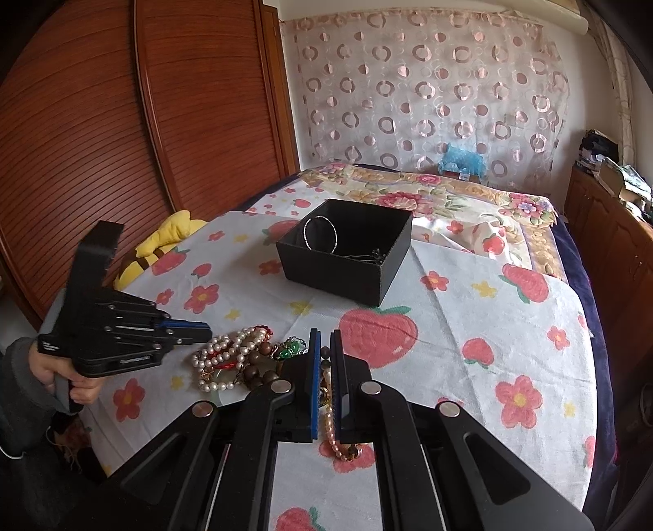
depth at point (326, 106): 1844mm
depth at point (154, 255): 585mm
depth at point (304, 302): 283mm
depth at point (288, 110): 1941mm
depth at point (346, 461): 148mm
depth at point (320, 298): 285mm
